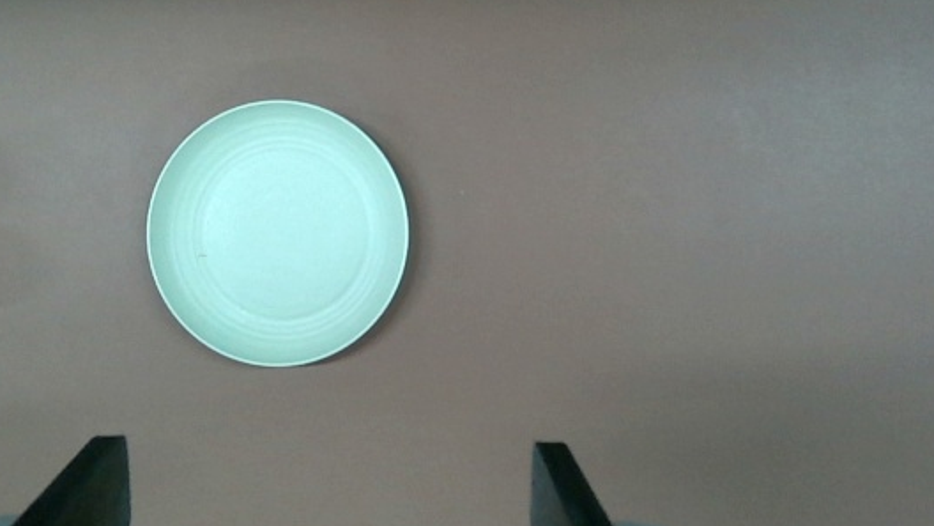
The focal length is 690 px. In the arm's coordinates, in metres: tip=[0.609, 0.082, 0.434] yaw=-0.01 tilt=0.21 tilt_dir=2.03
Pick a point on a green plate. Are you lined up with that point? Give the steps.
Green plate: at (276, 209)
Going straight down, the gripper lands at: (412, 306)
Gap right in the picture ≈ -0.118 m
Gap up in the picture ≈ 0.085 m
Picture right, in the arm's axes = (cos(yaw), sin(yaw)) = (cos(-0.01), sin(-0.01)) = (1.000, -0.010)
Picture up, in the arm's axes = (-sin(yaw), cos(yaw)) = (0.010, 1.000)
Move = gap right · picture right + gap up · picture up = -0.118 · (1.000, -0.010) + 0.085 · (0.010, 1.000) = (-0.117, 0.086) m
Goal = tip + move = (0.609, 0.082) + (-0.117, 0.086) = (0.492, 0.168) m
Distance to move = √((-0.117)² + 0.086²) = 0.145 m
Lined up (within 0.02 m)? 0.145 ≥ 0.02, so no
